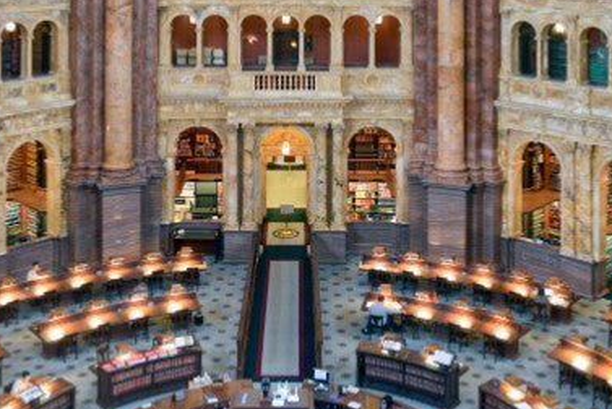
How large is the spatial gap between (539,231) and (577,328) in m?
6.47

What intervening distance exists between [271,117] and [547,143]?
8457 millimetres

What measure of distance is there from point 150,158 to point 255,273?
501cm

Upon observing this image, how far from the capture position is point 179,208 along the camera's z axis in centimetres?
3870

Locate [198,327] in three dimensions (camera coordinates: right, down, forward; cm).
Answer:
(-285, 326, 3130)

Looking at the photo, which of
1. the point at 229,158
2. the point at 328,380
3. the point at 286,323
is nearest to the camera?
the point at 328,380

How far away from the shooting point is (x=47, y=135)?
116ft

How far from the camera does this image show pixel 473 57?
116 ft

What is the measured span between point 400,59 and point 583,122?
22.4ft

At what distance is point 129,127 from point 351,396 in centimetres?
1484

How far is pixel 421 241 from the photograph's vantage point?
37199 millimetres

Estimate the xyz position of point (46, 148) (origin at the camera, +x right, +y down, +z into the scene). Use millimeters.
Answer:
(-7868, -1696, 35716)

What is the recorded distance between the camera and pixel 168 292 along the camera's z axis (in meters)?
34.0

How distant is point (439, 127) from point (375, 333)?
8092 millimetres

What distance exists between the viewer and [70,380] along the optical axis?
27.3 meters

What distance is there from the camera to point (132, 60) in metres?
35.7

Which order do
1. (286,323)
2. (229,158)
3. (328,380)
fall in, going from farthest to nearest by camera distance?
1. (229,158)
2. (286,323)
3. (328,380)

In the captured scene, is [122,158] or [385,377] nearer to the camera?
[385,377]

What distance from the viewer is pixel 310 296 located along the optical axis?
33.2m

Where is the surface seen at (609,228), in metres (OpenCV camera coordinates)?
(9.07, 0.71, 35.45)

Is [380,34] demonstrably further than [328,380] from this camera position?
Yes

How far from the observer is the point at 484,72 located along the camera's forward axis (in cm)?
3541

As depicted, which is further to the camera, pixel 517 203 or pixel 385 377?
pixel 517 203
